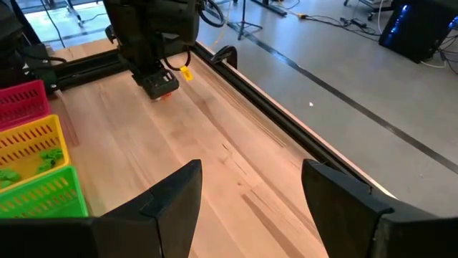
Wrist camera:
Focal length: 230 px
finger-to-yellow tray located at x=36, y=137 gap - 39.6 centimetres
